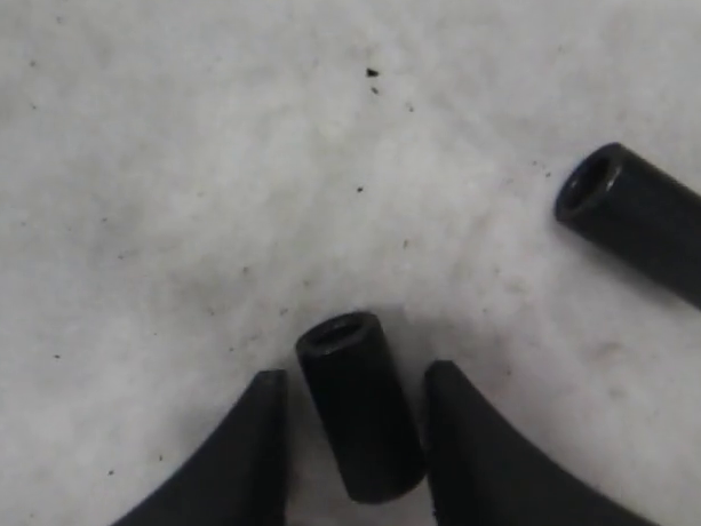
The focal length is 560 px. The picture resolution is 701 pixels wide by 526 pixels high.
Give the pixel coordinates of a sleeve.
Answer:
(358, 425)

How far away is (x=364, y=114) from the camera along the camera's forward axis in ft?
0.370

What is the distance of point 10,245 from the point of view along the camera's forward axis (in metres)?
0.120

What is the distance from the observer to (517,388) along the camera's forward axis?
12.5 cm

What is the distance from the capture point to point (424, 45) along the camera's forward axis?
110mm

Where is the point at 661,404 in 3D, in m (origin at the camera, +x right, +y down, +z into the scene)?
(0.068, 0.031, 0.126)

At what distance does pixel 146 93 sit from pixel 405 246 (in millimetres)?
61

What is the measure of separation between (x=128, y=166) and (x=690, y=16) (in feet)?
0.380

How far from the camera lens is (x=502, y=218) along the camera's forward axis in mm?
117

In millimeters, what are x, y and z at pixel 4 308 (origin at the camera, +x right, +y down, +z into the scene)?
(-75, 10, 123)

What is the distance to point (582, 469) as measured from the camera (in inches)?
5.09

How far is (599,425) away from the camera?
0.127 m

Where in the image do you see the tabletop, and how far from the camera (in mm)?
(153, 158), 115 mm

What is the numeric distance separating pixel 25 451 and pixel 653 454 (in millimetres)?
142

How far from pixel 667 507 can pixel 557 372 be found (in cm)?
4.2

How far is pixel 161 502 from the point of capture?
0.075m
